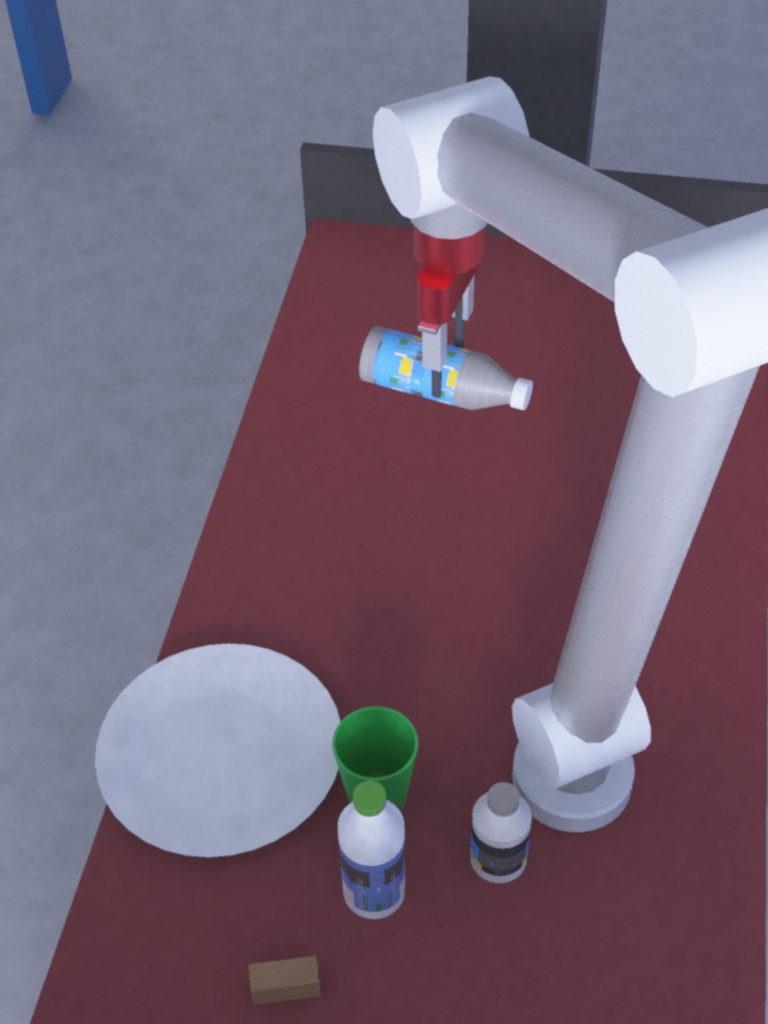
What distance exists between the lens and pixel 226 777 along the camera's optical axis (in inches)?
59.13

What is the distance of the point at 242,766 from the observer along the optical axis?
1511 mm

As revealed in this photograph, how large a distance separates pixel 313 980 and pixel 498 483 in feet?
2.270

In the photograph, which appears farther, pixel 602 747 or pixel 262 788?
pixel 262 788

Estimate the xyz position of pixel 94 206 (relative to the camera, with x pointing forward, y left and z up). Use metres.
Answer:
(3.505, 0.719, 0.759)

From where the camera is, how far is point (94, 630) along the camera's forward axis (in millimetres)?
2640

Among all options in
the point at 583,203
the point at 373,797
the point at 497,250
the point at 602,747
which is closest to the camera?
the point at 583,203

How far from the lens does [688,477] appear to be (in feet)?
3.307

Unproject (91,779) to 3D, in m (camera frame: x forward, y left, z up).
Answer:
(2.430, 0.504, -0.461)

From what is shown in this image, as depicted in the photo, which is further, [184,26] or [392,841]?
[184,26]

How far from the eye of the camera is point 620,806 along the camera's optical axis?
4.754 feet

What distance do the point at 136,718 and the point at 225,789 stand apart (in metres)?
0.133

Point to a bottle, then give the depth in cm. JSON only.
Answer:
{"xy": [500, 834], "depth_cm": 135.4}

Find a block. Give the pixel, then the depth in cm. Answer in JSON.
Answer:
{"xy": [284, 980], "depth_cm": 132.3}

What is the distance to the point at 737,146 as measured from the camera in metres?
3.621

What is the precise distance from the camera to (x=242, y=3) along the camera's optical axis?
4140mm

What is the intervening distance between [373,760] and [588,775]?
0.228 metres

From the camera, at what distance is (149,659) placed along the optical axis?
2.594 metres

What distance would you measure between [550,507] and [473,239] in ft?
1.849
